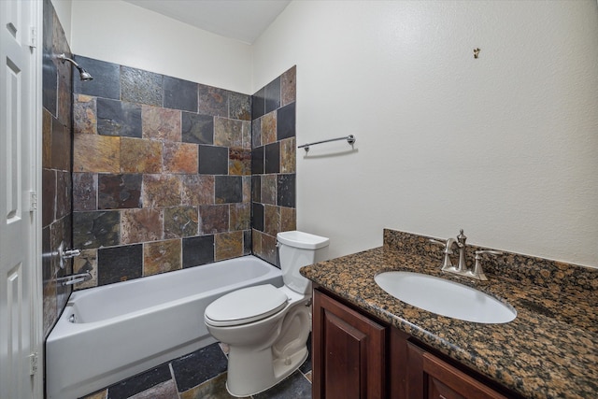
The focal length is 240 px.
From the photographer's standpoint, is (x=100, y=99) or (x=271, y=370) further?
(x=100, y=99)

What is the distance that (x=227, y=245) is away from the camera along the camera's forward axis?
250 centimetres

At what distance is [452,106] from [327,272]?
2.93 ft

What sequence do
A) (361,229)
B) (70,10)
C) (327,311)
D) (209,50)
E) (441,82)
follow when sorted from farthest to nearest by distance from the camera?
(209,50) > (70,10) > (361,229) > (441,82) > (327,311)

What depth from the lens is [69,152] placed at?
67.7 inches

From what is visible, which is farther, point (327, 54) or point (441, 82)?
point (327, 54)

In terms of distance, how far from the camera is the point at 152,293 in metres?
2.06

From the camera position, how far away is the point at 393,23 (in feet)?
4.07

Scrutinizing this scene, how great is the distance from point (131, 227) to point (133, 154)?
622 mm

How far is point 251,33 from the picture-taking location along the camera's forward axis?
7.88 feet

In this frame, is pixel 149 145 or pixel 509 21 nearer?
pixel 509 21

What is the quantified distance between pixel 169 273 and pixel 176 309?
63cm

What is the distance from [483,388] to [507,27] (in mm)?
1153

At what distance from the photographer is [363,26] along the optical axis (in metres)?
1.39

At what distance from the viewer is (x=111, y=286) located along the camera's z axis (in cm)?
190

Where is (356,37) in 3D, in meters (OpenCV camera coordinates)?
(0.35, -0.99, 1.44)

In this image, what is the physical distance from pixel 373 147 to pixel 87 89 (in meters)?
2.19

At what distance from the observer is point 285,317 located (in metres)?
1.57

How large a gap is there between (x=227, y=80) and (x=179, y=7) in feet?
2.17

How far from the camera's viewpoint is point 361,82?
142 cm

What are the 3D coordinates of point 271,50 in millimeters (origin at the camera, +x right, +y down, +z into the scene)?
(-267, -1439, 2285)

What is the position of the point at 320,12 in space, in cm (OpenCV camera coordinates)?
(16, -134, 169)

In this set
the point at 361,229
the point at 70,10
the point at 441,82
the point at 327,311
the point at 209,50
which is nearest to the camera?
the point at 327,311
